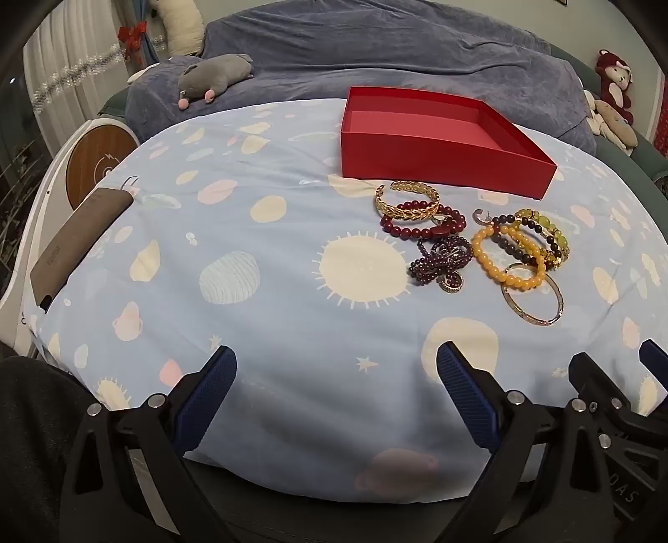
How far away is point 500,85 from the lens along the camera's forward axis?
30.74 inches

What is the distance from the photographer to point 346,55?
3.023ft

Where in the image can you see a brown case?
[79, 238]

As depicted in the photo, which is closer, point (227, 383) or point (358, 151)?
point (227, 383)

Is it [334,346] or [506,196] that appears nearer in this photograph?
[334,346]

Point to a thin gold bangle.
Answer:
(532, 296)

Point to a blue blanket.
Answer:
[396,54]

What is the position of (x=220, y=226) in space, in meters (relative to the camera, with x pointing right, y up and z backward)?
(-0.102, 0.040, -0.211)

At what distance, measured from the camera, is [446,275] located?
167 mm

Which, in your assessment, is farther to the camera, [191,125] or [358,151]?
[191,125]

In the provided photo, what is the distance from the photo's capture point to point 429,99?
34.7 centimetres

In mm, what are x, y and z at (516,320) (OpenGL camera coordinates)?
(124, -34, -141)

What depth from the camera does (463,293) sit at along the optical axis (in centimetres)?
15.8

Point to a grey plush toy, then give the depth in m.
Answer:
[213,77], 0.758 m

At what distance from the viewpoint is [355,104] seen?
1.227 feet

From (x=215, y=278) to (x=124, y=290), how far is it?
0.10 m

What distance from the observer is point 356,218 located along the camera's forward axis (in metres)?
0.21

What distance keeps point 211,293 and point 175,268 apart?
0.165ft

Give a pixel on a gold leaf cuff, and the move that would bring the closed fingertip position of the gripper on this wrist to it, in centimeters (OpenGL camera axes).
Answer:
(407,202), offset (6.3, 9.4, -8.0)

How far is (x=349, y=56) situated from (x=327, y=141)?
1.07 meters

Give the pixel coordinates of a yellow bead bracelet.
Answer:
[507, 261]

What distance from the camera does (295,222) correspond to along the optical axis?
0.21m
